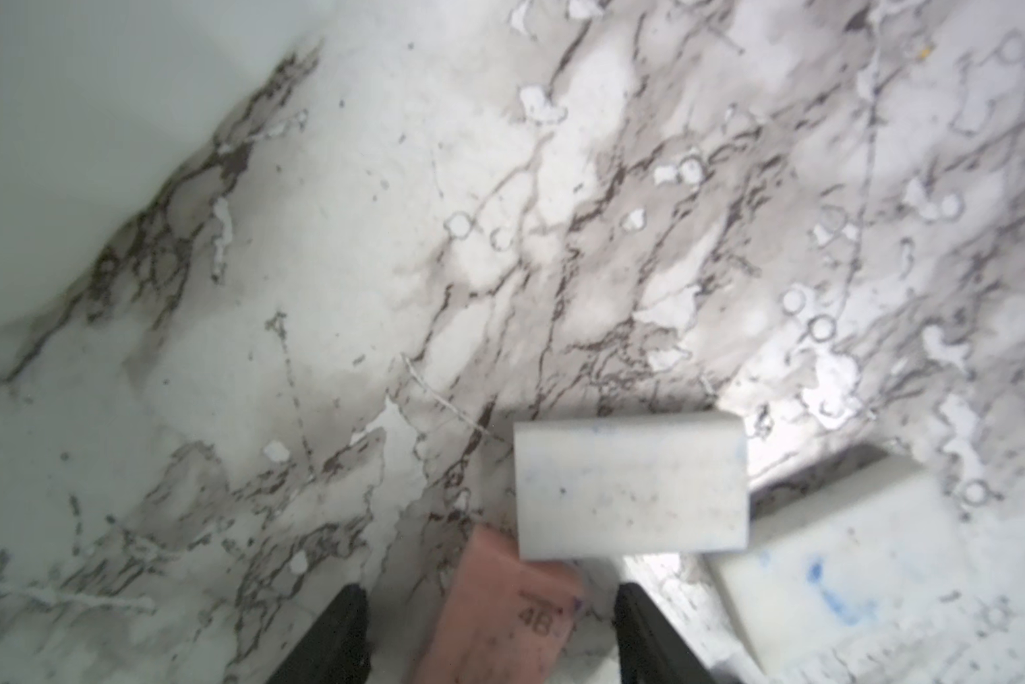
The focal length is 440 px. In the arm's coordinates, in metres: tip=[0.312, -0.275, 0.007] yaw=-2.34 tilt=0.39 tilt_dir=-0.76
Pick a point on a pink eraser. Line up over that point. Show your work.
Pink eraser: at (504, 625)
Where the gripper would land: (481, 604)
Gap right in the picture: about 0.004 m
Gap up in the picture: about 0.005 m (as if seen from straight overhead; perspective puts the point's pixel below the landing spot)
Picture right, in the arm's axes = (cos(yaw), sin(yaw)) = (cos(-2.34), sin(-2.34)) = (-0.696, -0.718)
Picture up, in the arm's axes = (-sin(yaw), cos(yaw)) = (0.718, -0.696)
Move = gap right * picture right + gap up * picture up = 0.004 * (-0.696, -0.718) + 0.005 * (0.718, -0.696) = (0.001, -0.006) m
Target = tip + move = (0.312, -0.275) + (0.001, -0.006) = (0.313, -0.281) m
Length of the move = sqrt(0.001^2 + (-0.006)^2) = 0.006 m
Already lined up (within 0.02 m)? 0.006 < 0.02, so yes
